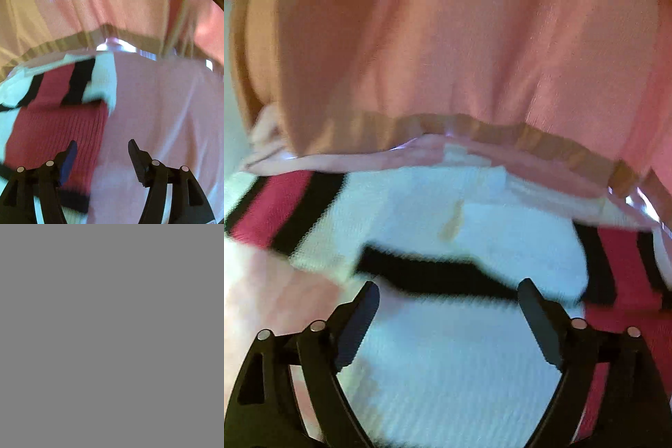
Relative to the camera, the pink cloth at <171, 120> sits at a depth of 0.179 m.
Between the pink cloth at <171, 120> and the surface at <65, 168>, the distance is 0.186 m.
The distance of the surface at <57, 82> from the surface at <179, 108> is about 0.278 m.
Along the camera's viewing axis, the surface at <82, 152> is 0.144 m out.
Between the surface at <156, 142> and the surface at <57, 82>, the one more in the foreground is the surface at <156, 142>.
